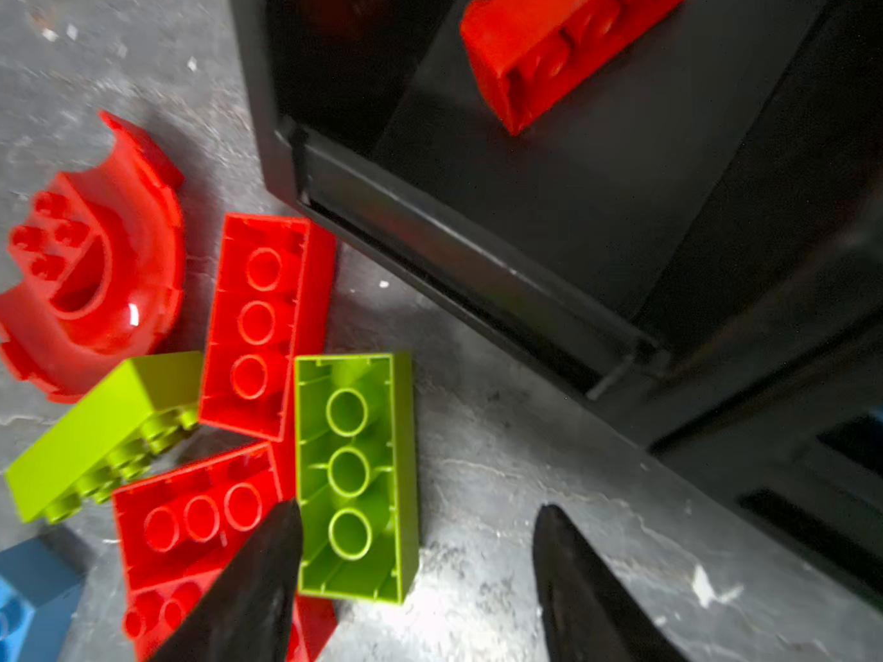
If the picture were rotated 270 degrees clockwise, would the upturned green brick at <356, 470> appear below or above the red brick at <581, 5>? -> Below
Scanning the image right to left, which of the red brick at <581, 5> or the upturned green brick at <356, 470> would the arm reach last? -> The upturned green brick
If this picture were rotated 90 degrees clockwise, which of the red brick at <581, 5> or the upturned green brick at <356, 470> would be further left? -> The upturned green brick
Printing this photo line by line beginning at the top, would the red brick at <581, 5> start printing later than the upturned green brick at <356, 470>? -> No
